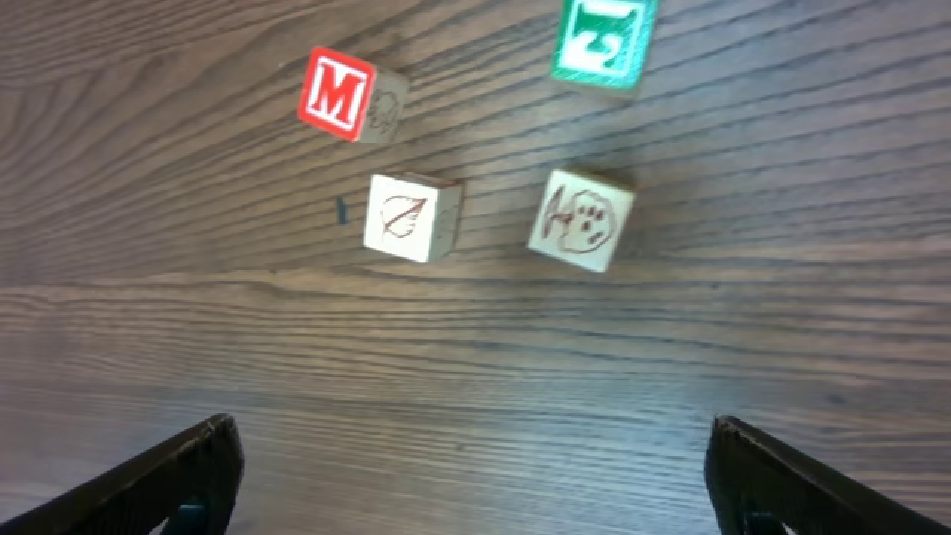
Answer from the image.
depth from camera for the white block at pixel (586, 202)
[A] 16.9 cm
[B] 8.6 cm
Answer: A
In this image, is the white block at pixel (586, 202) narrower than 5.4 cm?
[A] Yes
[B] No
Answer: A
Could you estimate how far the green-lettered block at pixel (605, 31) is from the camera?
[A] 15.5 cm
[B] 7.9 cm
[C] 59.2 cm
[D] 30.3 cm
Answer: A
